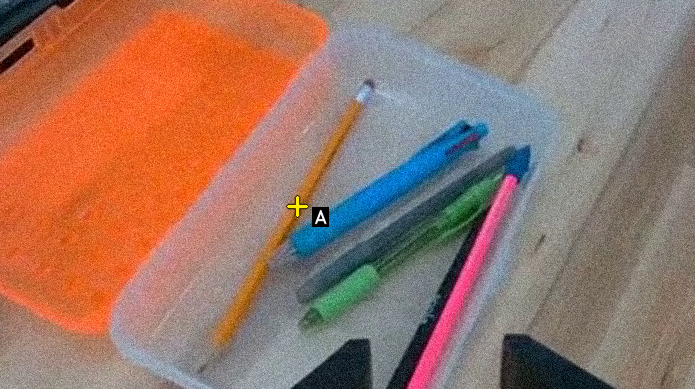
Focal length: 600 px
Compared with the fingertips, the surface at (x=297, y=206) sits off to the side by 57 millimeters to the left.
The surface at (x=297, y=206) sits 304 millimeters from the camera.
